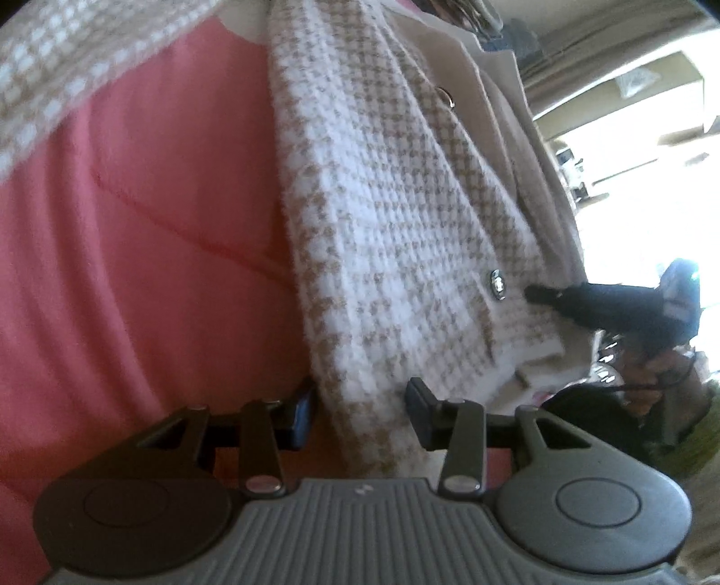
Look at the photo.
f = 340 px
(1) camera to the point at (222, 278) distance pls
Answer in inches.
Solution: 5 in
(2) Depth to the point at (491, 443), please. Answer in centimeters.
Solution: 9 cm
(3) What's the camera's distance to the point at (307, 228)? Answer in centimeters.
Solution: 15 cm
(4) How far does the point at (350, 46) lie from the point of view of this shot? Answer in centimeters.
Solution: 19 cm
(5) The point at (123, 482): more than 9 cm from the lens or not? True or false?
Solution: false
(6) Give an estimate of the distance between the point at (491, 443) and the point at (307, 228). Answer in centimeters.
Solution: 12 cm
